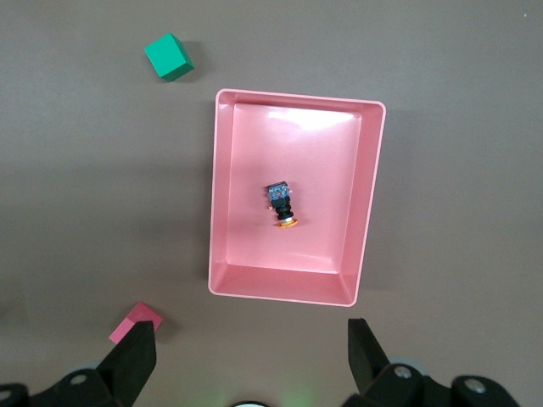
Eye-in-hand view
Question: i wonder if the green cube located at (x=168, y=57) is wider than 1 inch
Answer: Yes

